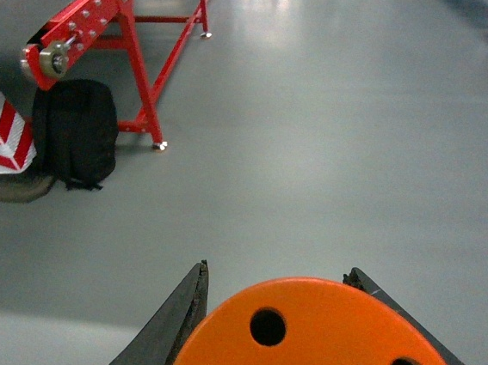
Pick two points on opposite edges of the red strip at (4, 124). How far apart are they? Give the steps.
Actual size ≈ 14.1 cm
Endpoints: (1, 137), (10, 104)
Size in the image = sqrt((10 - 1)^2 + (137 - 104)^2) = 34 px
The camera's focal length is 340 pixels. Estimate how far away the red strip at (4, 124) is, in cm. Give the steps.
Distance = focal length * actual size / size in the image = 340 * 14.1 / 34 = 141.0 cm
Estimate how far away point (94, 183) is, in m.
1.541
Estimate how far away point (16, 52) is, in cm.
77.0
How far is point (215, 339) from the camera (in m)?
0.066
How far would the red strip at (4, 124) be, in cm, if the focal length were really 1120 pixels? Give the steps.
Distance = focal length * actual size / size in the image = 1120 * 14.1 / 34 = 464.5 cm
